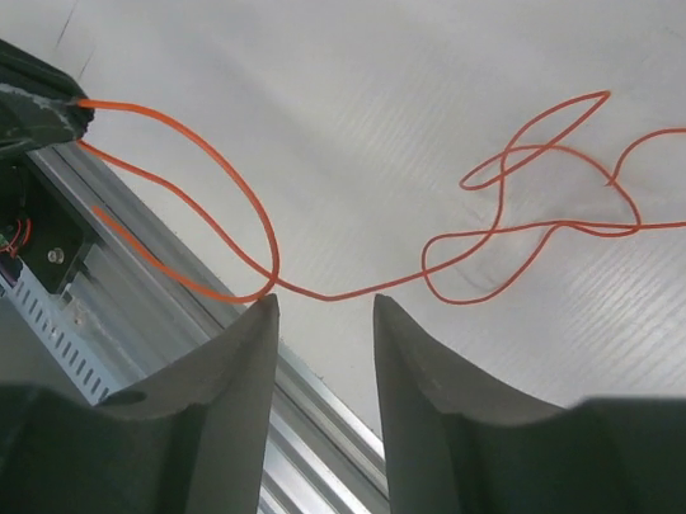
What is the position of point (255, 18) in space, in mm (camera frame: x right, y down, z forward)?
(-56, -157, 327)

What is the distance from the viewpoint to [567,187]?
26.4 cm

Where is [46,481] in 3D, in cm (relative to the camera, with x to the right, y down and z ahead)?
(-2.2, 1.7, 3.7)

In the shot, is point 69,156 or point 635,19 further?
point 69,156

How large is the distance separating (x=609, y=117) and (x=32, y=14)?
1.438 ft

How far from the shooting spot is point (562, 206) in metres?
0.265

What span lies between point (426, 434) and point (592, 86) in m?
0.245

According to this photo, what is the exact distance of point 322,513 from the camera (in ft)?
1.067

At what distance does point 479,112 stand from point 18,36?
15.46 inches

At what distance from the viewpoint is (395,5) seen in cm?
29.3

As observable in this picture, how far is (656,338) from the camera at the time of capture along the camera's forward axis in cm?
25.2

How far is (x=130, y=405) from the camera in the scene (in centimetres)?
7.1

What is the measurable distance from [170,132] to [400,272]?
193mm

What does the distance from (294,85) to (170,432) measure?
0.295 meters

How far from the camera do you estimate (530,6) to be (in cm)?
26.7

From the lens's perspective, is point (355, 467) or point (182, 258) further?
point (182, 258)

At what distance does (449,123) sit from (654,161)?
103mm

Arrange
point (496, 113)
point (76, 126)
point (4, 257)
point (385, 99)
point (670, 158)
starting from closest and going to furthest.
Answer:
point (76, 126)
point (670, 158)
point (496, 113)
point (385, 99)
point (4, 257)

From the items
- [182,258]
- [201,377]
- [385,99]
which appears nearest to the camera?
[201,377]

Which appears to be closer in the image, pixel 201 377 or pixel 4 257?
pixel 201 377

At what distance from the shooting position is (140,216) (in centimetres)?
37.1

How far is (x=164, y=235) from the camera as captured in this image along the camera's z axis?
36.3cm

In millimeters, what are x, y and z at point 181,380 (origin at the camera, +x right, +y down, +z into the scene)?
(-27, 21, 86)
